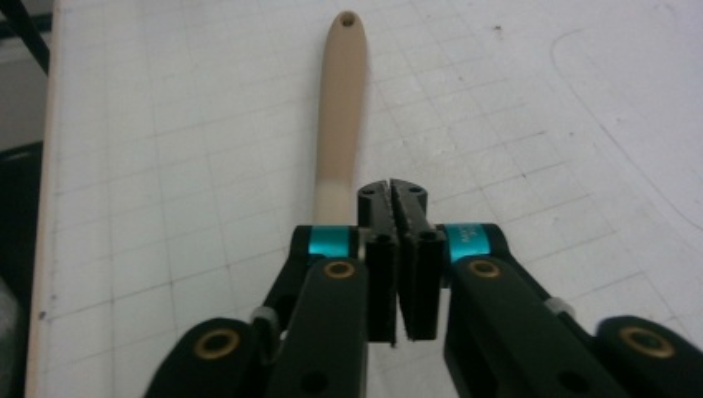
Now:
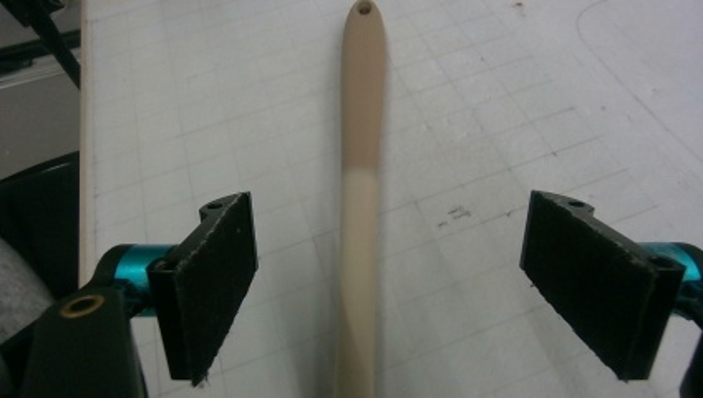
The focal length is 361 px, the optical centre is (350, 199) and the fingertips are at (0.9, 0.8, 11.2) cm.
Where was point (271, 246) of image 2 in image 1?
[242, 253]
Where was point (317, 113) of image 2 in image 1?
[295, 122]
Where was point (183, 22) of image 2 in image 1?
[162, 19]
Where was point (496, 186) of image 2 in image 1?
[467, 204]
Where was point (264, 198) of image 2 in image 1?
[236, 205]
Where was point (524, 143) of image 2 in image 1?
[496, 163]
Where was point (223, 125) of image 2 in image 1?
[198, 128]
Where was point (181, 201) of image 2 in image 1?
[150, 204]
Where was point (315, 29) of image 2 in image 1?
[298, 36]
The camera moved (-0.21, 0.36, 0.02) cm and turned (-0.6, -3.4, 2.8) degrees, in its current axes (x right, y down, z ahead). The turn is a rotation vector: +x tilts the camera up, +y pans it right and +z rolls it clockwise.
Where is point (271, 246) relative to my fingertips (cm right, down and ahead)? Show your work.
Match in image 1: (242, 253)
Lens distortion: small
With the camera's turn undone = (242, 253) rotated by (0.6, 3.4, -2.8) degrees = (268, 253)
Disparity in y = 253 − 246 = 7 px, too small to triangulate
Depth by eye ≈ 15.1 cm
Right of the camera = (x − centre x) × depth / focal length = (271 − 350) × 15.1 / 361 = -3.3 cm
Down from the camera = (y − centre y) × depth / focal length = (246 − 199) × 15.1 / 361 = 2.0 cm
From the fingertips = (right, down, depth) − fingertips = (-3.3, 2.0, 15.1) − (0.9, 0.8, 11.2) = (-4.2, 1.2, 3.9) cm
If I closed now, would that point be between the fingertips? no
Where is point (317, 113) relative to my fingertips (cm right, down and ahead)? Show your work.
Match in image 1: (295, 122)
Lens distortion: small
With the camera's turn undone = (295, 122) rotated by (0.6, 3.4, -2.8) degrees = (313, 121)
Disparity in y = 121 − 113 = 8 px, too small to triangulate
Depth by eye ≈ 18.1 cm
Right of the camera = (x − centre x) × depth / focal length = (317 − 350) × 18.1 / 361 = -1.7 cm
Down from the camera = (y − centre y) × depth / focal length = (113 − 199) × 18.1 / 361 = -4.3 cm
From the fingertips = (right, down, depth) − fingertips = (-1.7, -4.3, 18.1) − (0.9, 0.8, 11.2) = (-2.6, -5.1, 6.9) cm
If I closed now, would that point be between the fingertips? no
